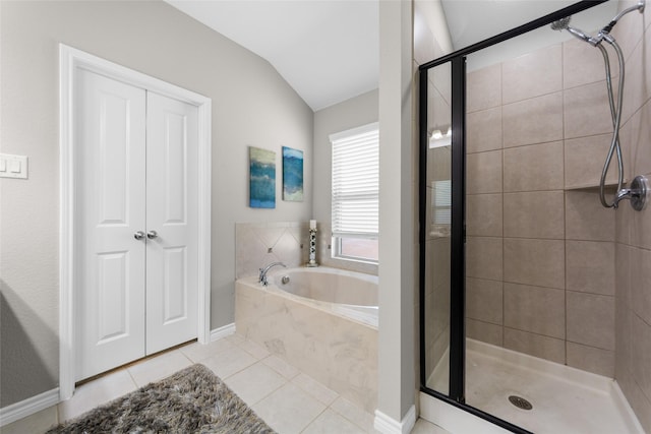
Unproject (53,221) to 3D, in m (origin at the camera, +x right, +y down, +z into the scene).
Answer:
(-1.54, 0.02, 1.46)

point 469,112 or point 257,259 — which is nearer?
point 469,112

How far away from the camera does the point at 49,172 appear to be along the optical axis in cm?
144

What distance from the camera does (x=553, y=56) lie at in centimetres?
170

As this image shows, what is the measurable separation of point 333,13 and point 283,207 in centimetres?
176

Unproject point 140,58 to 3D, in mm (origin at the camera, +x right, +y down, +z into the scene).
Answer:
(-1287, -1106, 1791)

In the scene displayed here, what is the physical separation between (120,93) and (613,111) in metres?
2.96

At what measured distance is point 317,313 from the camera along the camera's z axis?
63.0 inches

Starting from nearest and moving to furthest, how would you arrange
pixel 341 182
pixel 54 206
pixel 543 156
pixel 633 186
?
pixel 633 186 < pixel 54 206 < pixel 543 156 < pixel 341 182

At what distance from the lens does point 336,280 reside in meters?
2.69

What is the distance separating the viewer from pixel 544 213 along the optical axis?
5.70 ft

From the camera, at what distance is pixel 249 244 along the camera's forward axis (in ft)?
7.97

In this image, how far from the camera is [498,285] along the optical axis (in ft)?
6.27

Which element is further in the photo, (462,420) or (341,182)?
(341,182)

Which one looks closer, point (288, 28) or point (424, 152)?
point (424, 152)

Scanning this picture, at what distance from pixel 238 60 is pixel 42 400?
2.72 meters

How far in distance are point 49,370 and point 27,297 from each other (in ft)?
1.43

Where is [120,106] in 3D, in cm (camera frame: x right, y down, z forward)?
(-140, -76, 175)

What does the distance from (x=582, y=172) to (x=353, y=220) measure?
1.80m

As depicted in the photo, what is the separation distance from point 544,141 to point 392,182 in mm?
1313

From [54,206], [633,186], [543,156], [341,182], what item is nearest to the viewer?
[633,186]

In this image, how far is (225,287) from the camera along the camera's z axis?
225cm

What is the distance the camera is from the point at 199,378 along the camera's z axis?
5.34 ft
